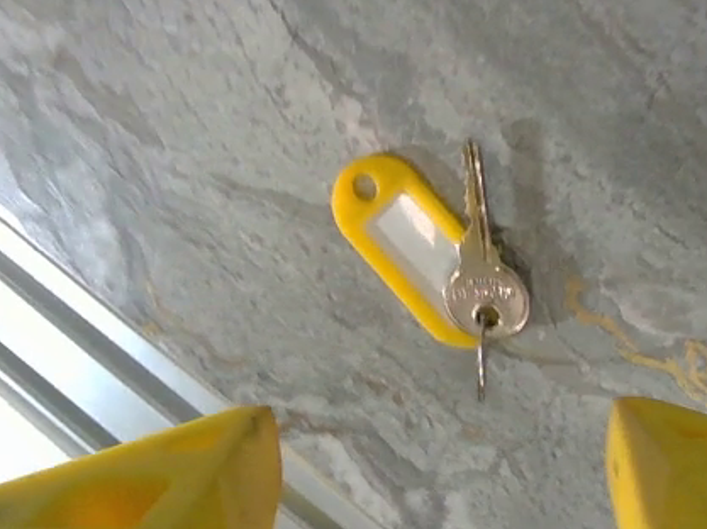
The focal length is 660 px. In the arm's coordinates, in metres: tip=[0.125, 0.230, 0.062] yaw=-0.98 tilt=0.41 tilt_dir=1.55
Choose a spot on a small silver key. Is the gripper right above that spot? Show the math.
Small silver key: pixel (489, 302)
Going straight down, the gripper lands at: (516, 310)
Error right in the image ≈ -0.005 m
Error up in the image ≈ 0.001 m
Image right, in the arm's axes = (cos(yaw), sin(yaw)) = (cos(-0.98), sin(-0.98)) = (0.557, -0.830)
Image up, in the arm's axes = (-sin(yaw), cos(yaw)) = (0.830, 0.557)
Move = error right × image right + error up × image up = -0.005 × (0.557, -0.830) + 0.001 × (0.830, 0.557) = (-0.002, 0.005) m
Target = tip + move = (0.125, 0.230) + (-0.002, 0.005) = (0.123, 0.235) m
Length of the move = √((-0.002)² + 0.005²) = 0.005 m
Lined up (within 0.02 m)? 0.005 < 0.02, so yes
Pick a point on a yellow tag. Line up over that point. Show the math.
Yellow tag: pixel (402, 229)
Going straight down, the gripper lands at: (516, 310)
Error right in the image ≈ -0.025 m
Error up in the image ≈ 0.014 m
Image right, in the arm's axes = (cos(yaw), sin(yaw)) = (cos(-0.98), sin(-0.98)) = (0.557, -0.830)
Image up, in the arm's axes = (-sin(yaw), cos(yaw)) = (0.830, 0.557)
Move = error right × image right + error up × image up = -0.025 × (0.557, -0.830) + 0.014 × (0.830, 0.557) = (-0.002, 0.029) m
Target = tip + move = (0.125, 0.230) + (-0.002, 0.029) = (0.123, 0.259) m
Length of the move = √((-0.002)² + 0.029²) = 0.029 m
Lined up to begin with (within 0.02 m)? 0.029 ≥ 0.02, so no
